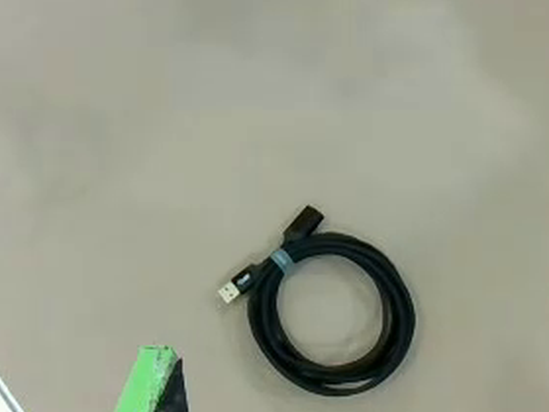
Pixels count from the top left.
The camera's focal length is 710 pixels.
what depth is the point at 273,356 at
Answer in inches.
19.8

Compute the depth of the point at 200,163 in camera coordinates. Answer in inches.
22.2

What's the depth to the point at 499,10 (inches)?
23.9

